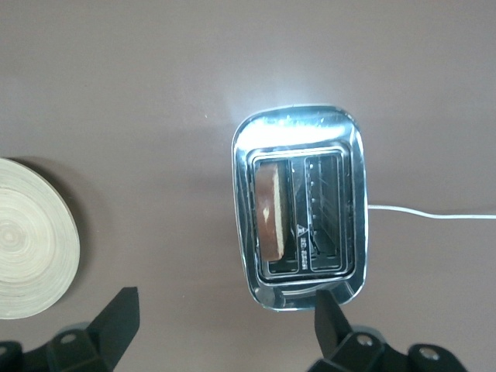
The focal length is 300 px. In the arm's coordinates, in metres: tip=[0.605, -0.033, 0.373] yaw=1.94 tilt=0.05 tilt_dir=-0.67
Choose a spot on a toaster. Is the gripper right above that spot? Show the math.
Toaster: pixel (310, 139)
Spot straight below the gripper: (246, 214)
Gap right in the picture ~ 0.073 m
Gap up in the picture ~ 0.086 m
Picture right, in the arm's axes = (cos(yaw), sin(yaw)) = (cos(1.94), sin(1.94)) = (-0.361, 0.933)
Picture up, in the arm's axes = (-sin(yaw), cos(yaw)) = (-0.933, -0.361)
Move = gap right * picture right + gap up * picture up = 0.073 * (-0.361, 0.933) + 0.086 * (-0.933, -0.361) = (-0.107, 0.037) m
New position = tip + move = (0.605, -0.033) + (-0.107, 0.037) = (0.498, 0.004) m
Distance to move = sqrt((-0.107)**2 + 0.037**2) = 0.113 m
Lined up (within 0.02 m)? 0.113 >= 0.02, so no
